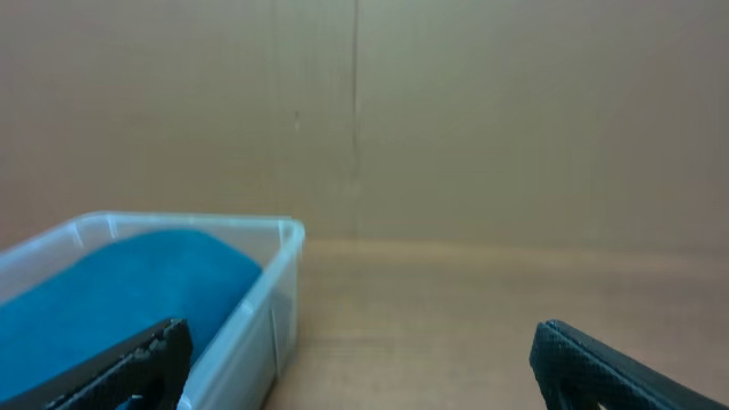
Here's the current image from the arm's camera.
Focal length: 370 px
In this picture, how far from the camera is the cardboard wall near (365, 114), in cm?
About 60.5 cm

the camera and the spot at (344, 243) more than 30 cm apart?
Yes

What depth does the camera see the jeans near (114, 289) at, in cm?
About 29.0 cm

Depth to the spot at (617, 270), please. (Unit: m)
About 0.543 m

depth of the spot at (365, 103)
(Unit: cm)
About 60.0 cm

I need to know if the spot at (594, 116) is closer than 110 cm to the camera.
Yes

